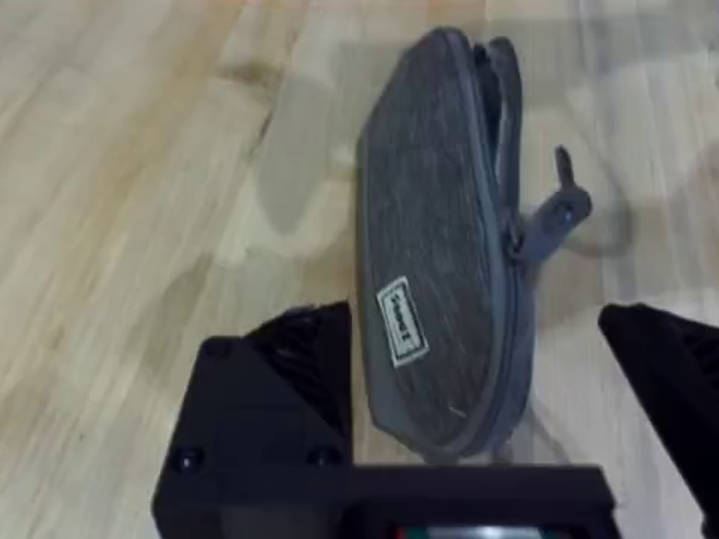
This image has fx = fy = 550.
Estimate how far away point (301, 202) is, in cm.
32.4
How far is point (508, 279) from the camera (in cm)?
20.8
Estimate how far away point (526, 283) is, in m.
0.212
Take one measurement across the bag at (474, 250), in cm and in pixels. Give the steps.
Real span ≈ 19.6 cm
Edge pixels: (474, 45), (474, 452)
Span in pixels = 452 − 45 = 407 px
